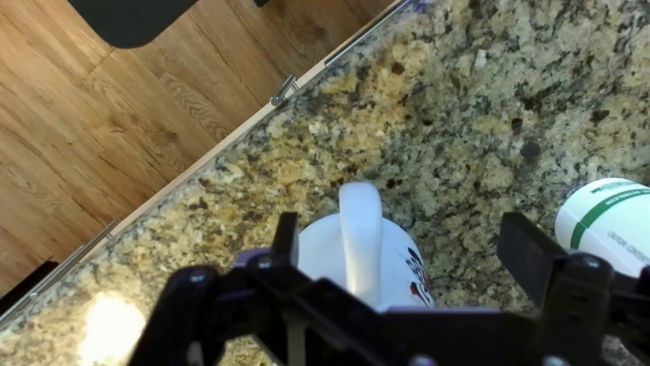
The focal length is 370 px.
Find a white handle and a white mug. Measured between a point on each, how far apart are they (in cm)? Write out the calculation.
White handle: pixel (359, 201), depth ≈ 17.3 cm
White mug: pixel (357, 250), depth ≈ 16.4 cm
Offset across the image ≈ 2.1 cm
Depth offset = 17.3 - 16.4 = 0.9 cm
Distance = √(offset across the image² + depth offset²) = √(2.1² + 0.9²) = 2.3 cm
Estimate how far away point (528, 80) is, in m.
0.22
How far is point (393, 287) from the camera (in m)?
0.18
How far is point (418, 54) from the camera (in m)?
0.21
